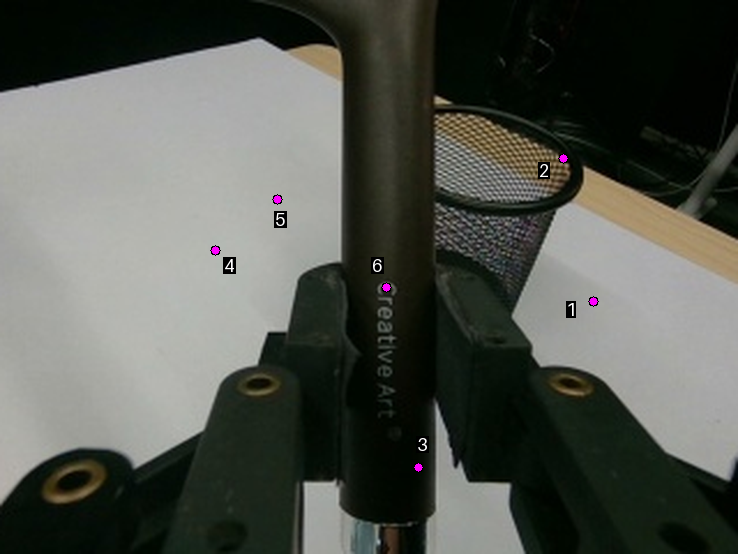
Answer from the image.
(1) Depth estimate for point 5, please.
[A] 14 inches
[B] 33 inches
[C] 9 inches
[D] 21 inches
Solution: A
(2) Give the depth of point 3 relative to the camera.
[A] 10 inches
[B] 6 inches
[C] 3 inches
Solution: C
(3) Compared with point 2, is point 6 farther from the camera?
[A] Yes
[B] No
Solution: B
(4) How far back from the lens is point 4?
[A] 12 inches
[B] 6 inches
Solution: A
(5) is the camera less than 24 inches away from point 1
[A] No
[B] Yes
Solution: B
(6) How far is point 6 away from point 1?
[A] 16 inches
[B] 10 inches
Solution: B
